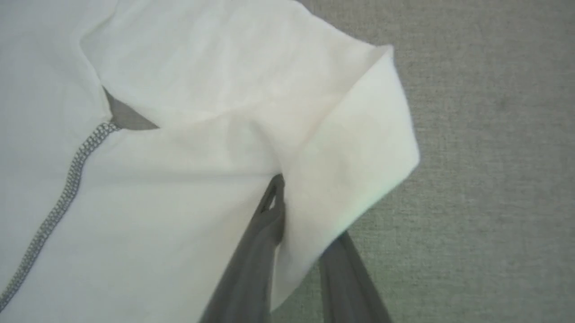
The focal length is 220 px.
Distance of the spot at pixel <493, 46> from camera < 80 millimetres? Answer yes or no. No
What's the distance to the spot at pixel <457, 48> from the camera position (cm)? Estimated at 11.5 centimetres.
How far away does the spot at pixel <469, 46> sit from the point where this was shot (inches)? That's 4.5 inches.
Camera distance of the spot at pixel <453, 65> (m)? About 0.115 metres from the camera.
